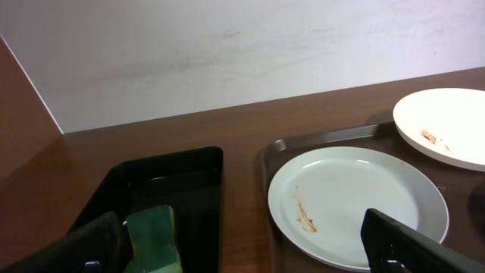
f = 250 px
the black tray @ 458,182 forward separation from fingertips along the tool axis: 17.3 cm
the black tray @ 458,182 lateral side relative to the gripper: right
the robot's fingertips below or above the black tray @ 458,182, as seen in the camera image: below
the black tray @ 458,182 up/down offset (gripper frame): down 10.8 cm
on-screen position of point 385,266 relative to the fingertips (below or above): below
